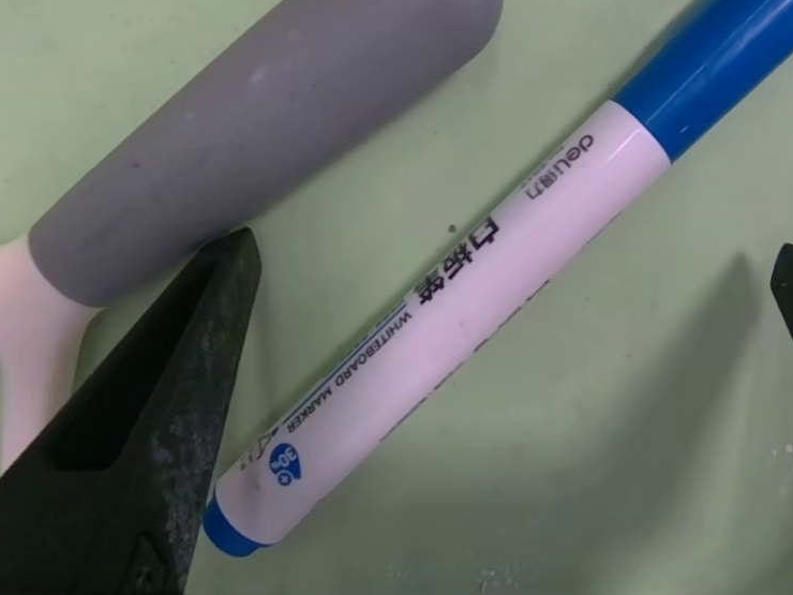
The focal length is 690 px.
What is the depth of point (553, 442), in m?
0.143
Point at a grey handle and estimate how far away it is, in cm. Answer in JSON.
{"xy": [387, 20], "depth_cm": 10.1}
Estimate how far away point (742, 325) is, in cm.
13.9
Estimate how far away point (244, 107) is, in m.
0.105
